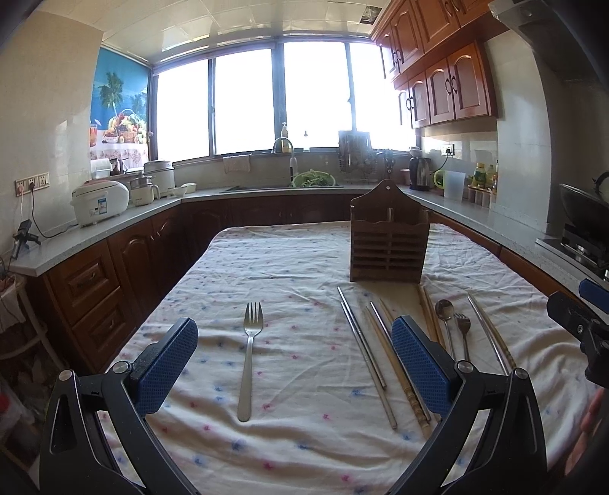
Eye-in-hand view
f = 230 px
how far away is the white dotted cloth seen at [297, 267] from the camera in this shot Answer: 49.4 cm
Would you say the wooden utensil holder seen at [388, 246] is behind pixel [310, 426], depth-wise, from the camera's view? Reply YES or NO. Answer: YES
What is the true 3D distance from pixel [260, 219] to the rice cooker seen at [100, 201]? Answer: 97.7 cm
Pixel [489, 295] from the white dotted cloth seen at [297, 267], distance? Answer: 40.5 cm
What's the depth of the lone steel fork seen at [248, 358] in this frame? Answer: 25.7 cm
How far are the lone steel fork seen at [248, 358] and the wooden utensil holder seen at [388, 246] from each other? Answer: 29.4 cm
